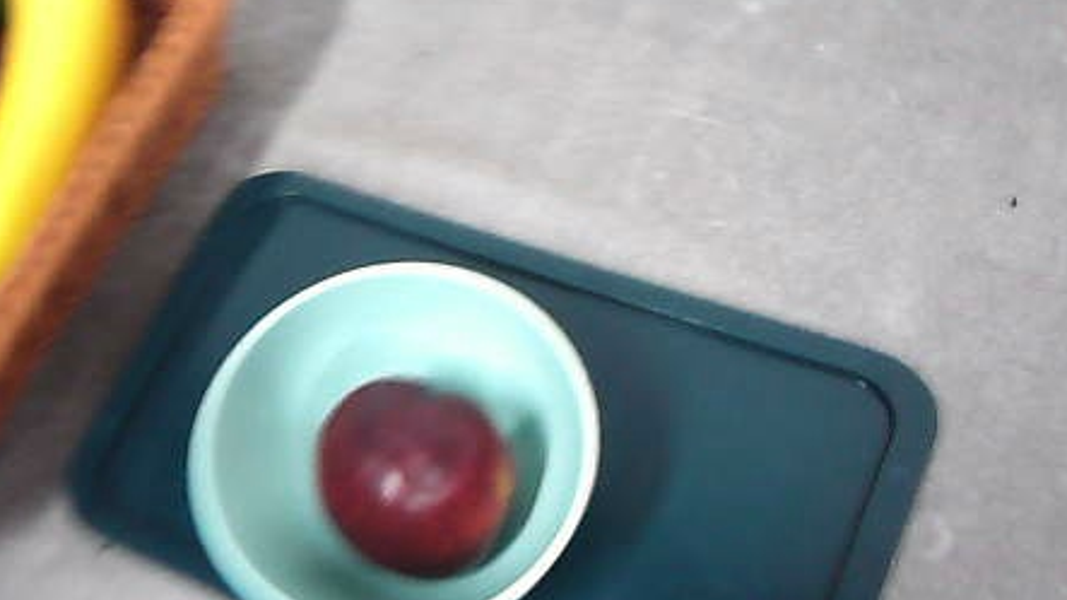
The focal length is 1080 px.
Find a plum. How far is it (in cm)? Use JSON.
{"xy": [417, 475], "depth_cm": 31.3}
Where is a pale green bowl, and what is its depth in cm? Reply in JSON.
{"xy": [251, 495], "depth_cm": 34.3}
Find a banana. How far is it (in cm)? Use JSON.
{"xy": [39, 46], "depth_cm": 40.7}
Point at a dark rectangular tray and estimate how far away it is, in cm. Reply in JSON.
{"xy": [747, 533], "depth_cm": 34.4}
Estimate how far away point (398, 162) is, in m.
0.431
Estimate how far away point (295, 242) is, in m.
0.423
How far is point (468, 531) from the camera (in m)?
0.320
